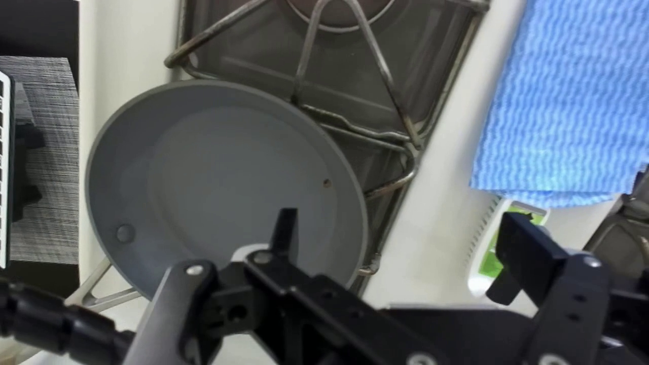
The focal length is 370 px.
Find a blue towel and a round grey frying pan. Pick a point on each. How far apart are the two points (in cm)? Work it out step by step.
Blue towel: at (562, 156), depth: about 28.8 cm
Round grey frying pan: at (213, 156), depth: about 29.8 cm
Offset in the image plane: about 27.3 cm
Depth offset = 29.8 - 28.8 = 1.0 cm
Total distance = sqrt(offset in the image plane^2 + depth offset^2) = sqrt(27.3^2 + 1.0^2) = 27.3 cm
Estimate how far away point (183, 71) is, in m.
0.308
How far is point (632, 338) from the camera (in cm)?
11.3
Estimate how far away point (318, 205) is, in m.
0.301
